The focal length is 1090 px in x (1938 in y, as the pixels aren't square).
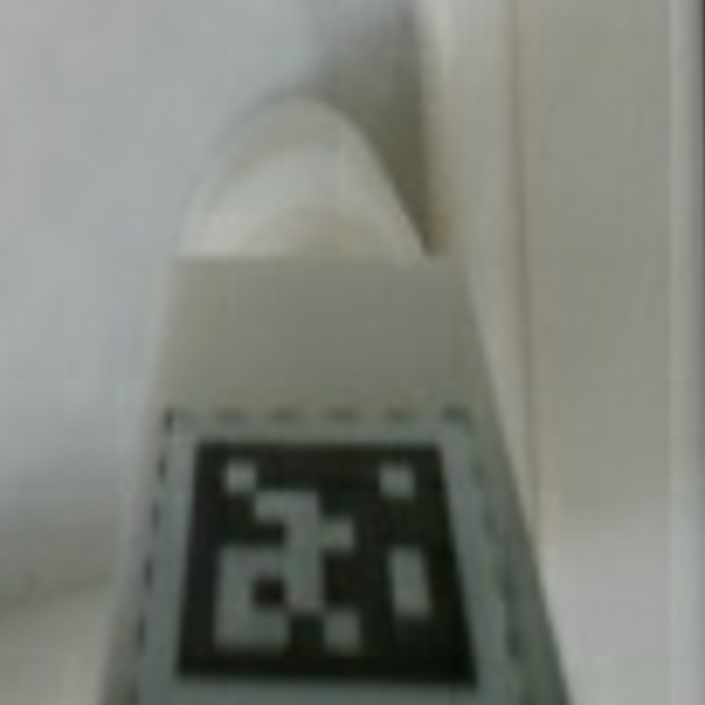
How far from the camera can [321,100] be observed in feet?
0.494

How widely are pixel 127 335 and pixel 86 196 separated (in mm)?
12

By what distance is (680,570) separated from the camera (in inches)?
5.46

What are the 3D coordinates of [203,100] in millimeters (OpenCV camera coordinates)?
(-20, -20, 149)

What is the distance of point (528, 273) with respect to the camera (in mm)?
131

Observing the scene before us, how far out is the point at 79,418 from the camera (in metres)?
0.153

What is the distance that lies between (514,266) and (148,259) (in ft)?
0.168

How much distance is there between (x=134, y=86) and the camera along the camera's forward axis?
147mm

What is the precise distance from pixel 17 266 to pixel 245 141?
0.035 meters

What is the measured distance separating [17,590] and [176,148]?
43mm

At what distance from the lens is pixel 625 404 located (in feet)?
0.443

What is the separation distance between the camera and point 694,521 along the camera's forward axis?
13.8 cm

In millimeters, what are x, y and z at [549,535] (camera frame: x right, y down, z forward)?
(24, 13, 136)

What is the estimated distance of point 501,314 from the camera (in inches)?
5.18

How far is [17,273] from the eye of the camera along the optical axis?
14.9cm

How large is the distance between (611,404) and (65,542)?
76mm

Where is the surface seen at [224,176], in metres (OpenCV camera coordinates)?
(-0.016, -0.013, 0.137)
